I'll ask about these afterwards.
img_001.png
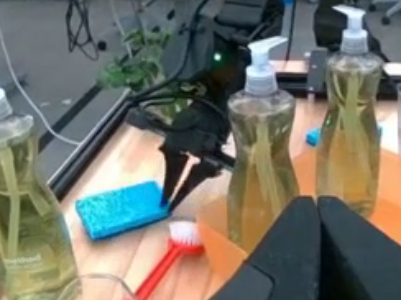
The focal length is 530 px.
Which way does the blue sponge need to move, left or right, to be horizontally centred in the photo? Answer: right
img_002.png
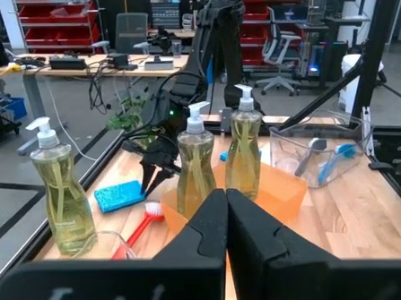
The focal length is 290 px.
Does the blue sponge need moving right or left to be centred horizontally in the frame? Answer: right
